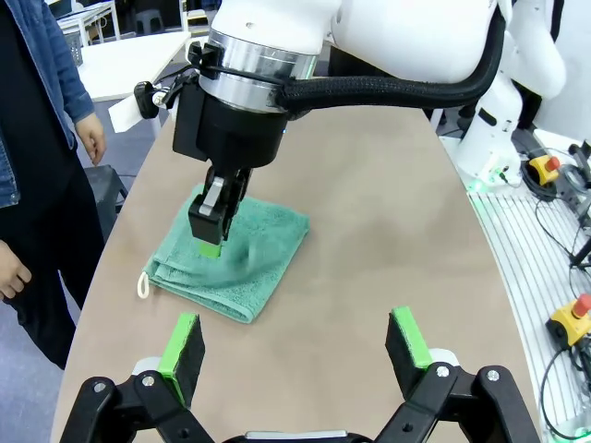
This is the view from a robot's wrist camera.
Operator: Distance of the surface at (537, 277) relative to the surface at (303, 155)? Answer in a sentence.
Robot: It comes to 58.8 cm.
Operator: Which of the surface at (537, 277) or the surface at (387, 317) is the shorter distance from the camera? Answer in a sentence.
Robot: The closer one is the surface at (387, 317).
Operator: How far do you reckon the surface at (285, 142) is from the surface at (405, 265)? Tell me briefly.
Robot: About 32.7 cm, straight-line.
